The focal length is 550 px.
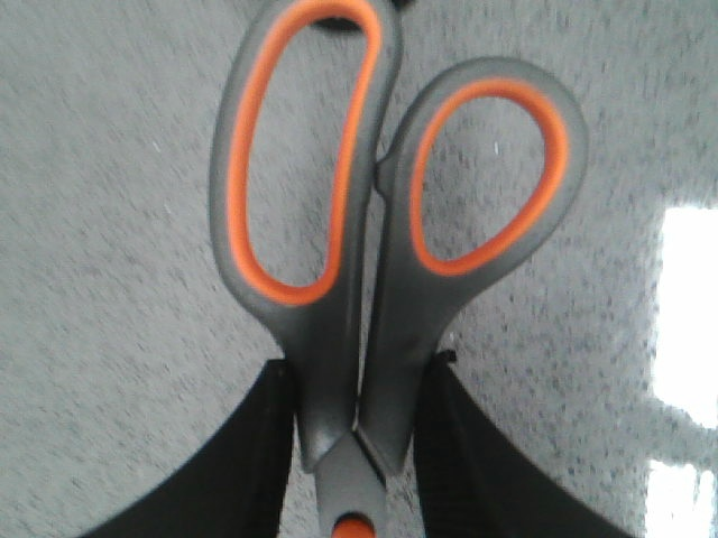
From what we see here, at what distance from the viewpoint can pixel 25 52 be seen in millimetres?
360

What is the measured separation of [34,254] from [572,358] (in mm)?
316

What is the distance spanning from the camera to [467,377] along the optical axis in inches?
10.19

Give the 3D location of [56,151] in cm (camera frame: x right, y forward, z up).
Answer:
(-18.8, 34.6, 5.9)

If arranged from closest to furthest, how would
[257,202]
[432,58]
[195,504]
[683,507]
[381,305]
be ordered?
[195,504] → [381,305] → [683,507] → [432,58] → [257,202]

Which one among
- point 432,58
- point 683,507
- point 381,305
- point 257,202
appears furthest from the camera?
point 257,202

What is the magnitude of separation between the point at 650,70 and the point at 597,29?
30mm

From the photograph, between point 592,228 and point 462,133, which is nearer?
point 592,228

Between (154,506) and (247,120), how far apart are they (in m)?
0.073

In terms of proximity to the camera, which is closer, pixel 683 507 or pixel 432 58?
pixel 683 507

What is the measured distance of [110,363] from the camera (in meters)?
0.324

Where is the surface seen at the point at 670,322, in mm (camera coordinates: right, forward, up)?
(131, 235, -32)

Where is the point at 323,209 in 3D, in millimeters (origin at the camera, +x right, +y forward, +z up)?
(-19, 289, 20)

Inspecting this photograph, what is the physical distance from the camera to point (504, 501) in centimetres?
6.9

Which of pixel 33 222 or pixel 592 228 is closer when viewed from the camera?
pixel 592 228

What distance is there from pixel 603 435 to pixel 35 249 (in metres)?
0.334

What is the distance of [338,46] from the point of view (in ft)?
0.956

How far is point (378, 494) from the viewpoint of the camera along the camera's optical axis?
0.408 ft

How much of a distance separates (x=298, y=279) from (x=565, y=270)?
131 millimetres

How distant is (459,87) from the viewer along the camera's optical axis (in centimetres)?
11.8

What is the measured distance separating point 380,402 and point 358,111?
6.2 cm

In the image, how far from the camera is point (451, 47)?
10.73 inches

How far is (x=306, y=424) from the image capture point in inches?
4.67
